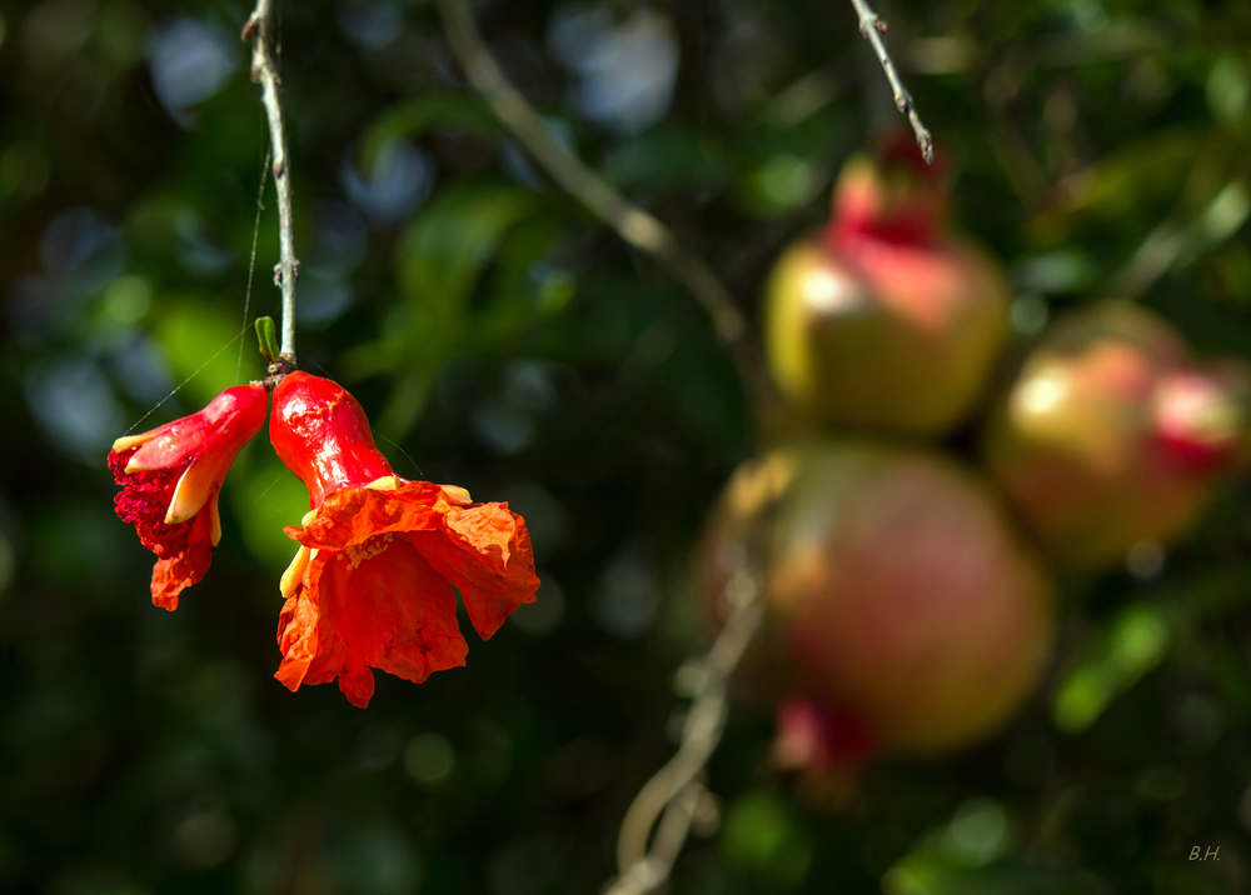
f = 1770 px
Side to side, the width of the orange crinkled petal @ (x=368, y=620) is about 1.0 in.
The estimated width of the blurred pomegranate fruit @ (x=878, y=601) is 3.4 in.
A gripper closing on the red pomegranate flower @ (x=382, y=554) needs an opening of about 1.9 in.
